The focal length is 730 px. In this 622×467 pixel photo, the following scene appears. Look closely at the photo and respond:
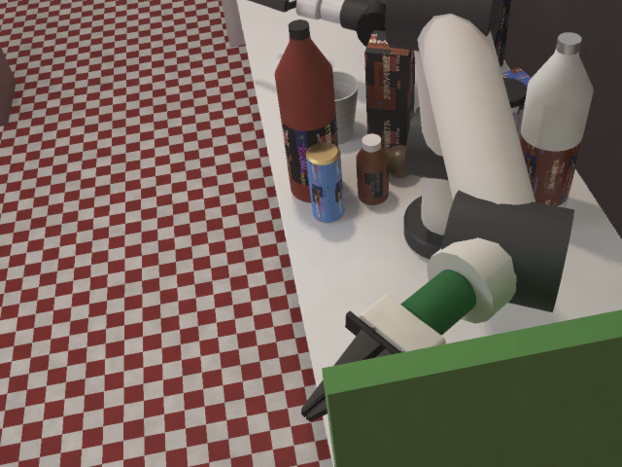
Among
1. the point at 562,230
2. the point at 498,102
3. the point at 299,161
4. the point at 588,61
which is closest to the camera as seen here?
the point at 562,230

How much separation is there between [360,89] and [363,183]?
1.073 ft

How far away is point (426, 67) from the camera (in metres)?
0.759

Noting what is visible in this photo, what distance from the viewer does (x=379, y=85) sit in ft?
3.956

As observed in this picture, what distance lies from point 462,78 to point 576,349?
13.36 inches

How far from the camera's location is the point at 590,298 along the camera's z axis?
3.454 ft

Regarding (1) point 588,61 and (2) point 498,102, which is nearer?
(2) point 498,102

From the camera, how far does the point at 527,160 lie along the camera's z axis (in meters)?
1.082

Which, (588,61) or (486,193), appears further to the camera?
(588,61)

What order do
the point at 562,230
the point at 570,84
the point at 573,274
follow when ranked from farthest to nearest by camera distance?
the point at 573,274 > the point at 570,84 > the point at 562,230

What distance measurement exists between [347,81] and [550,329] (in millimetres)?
906

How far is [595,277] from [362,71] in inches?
25.76

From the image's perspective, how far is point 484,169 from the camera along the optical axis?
2.259 feet

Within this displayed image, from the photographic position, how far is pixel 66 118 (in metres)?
2.512

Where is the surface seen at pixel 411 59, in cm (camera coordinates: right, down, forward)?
(16.4, -28.2, 118.8)

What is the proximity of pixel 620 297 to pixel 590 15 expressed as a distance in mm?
906

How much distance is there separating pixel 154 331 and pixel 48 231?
20.97 inches

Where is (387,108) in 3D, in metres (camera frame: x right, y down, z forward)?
(0.129, -0.211, 1.236)

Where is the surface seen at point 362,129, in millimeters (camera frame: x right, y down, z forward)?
(95, -193, 1362)

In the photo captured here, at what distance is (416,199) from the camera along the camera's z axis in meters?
1.172

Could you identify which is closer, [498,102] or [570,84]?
[498,102]

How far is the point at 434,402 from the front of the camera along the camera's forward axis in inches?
19.12

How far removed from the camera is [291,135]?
3.754 ft
